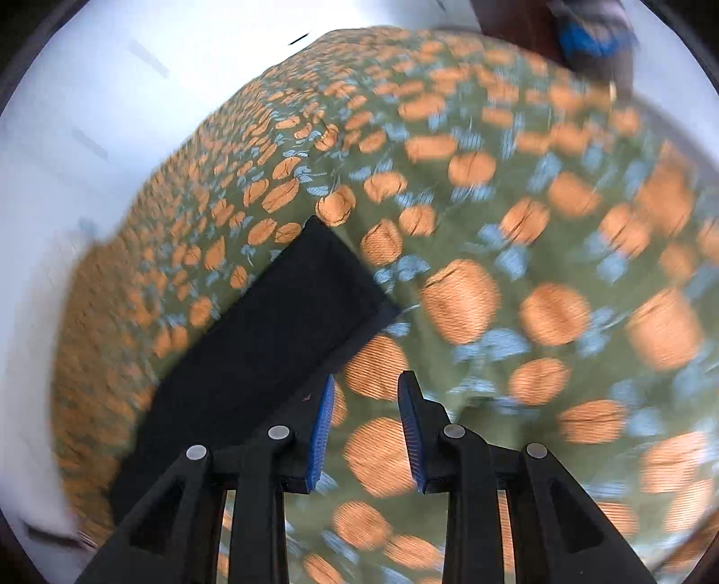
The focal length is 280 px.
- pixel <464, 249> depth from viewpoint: 15.3 cm
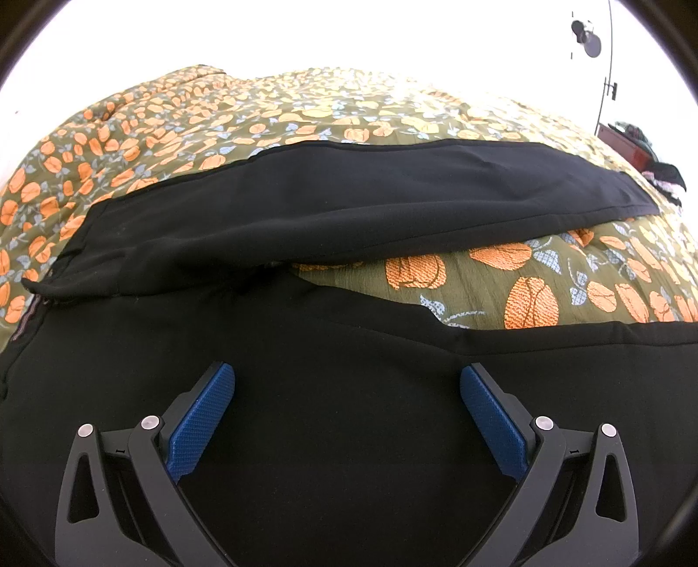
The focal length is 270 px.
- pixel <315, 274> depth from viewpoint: 13.6 cm
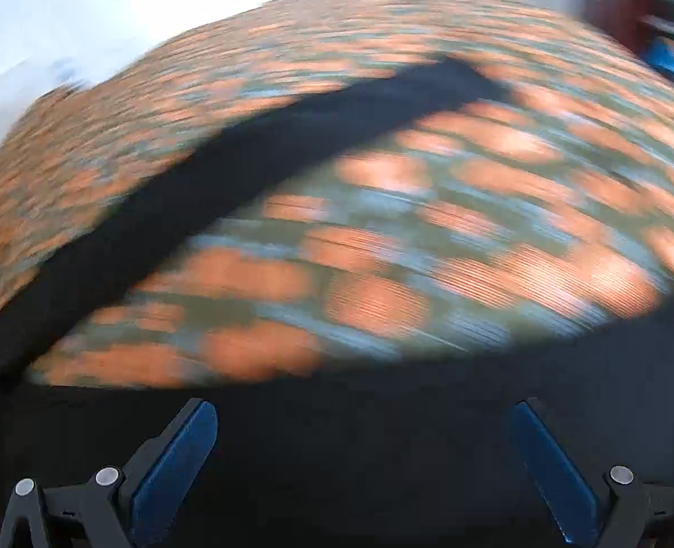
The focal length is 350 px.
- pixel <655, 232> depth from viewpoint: 17.3 cm
